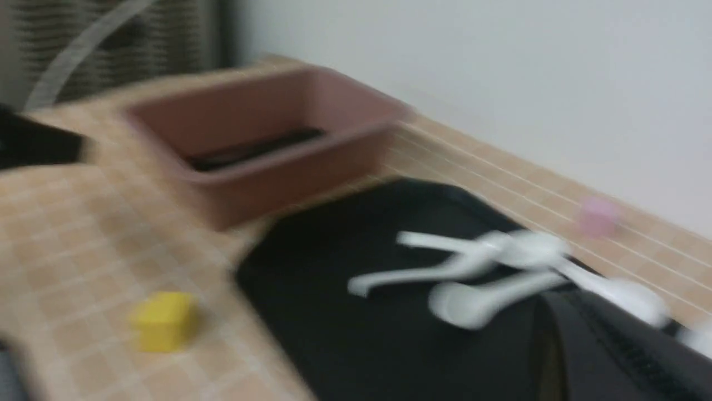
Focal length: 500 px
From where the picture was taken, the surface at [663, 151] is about 0.581 meters away.
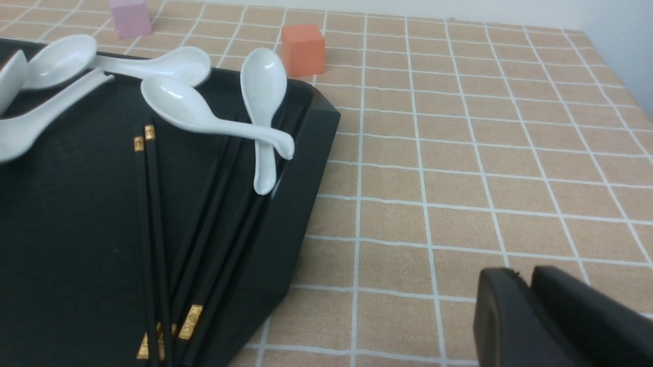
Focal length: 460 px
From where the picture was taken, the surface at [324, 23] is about 0.585 meters away.
